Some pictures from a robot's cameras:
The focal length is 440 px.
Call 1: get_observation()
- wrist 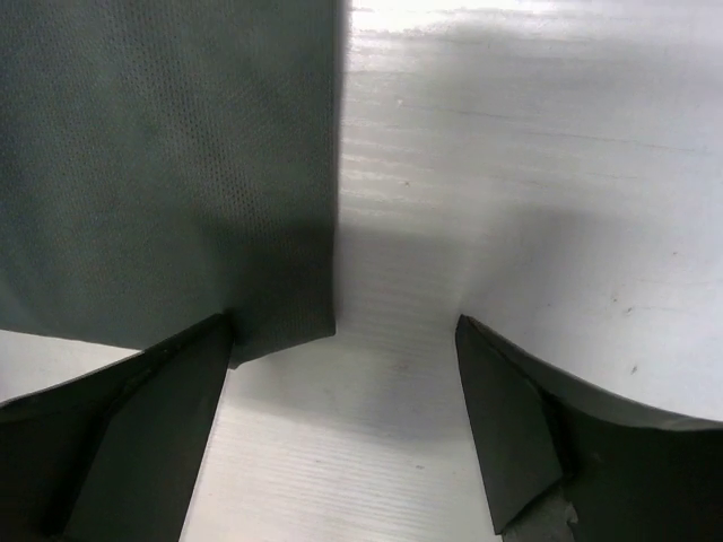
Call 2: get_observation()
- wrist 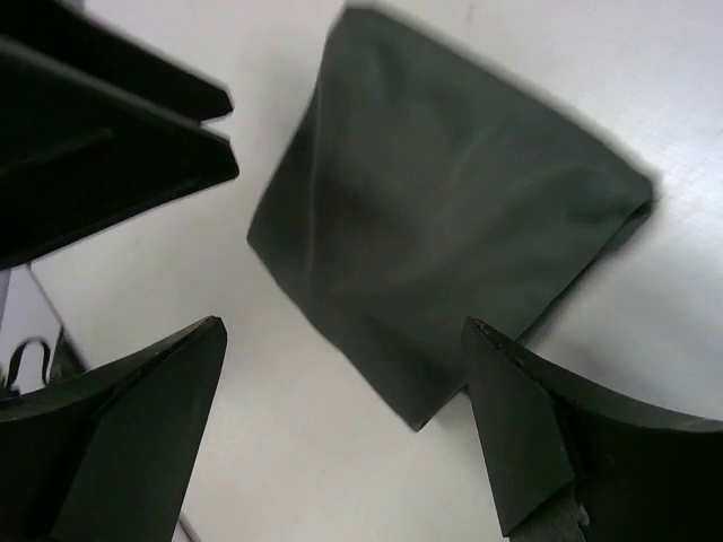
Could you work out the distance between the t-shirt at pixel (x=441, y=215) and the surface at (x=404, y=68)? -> 94 millimetres
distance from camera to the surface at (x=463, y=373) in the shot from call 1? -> 134 millimetres
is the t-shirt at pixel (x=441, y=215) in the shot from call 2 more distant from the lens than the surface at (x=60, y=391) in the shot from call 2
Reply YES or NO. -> YES
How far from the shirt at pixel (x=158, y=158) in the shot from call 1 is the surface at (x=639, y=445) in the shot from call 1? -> 144 millimetres
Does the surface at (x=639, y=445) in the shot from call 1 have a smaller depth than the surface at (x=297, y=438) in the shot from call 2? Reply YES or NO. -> YES
